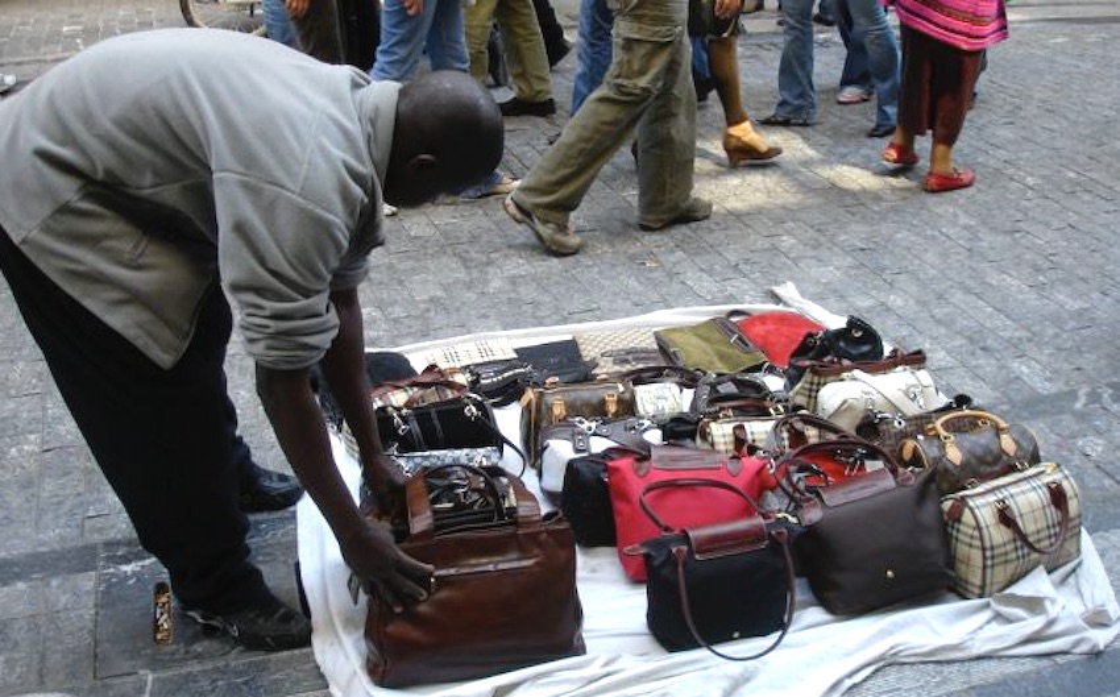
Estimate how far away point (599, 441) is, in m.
3.31
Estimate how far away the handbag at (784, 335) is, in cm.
434.4
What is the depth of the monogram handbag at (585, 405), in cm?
353.3
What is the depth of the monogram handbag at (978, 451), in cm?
319.7
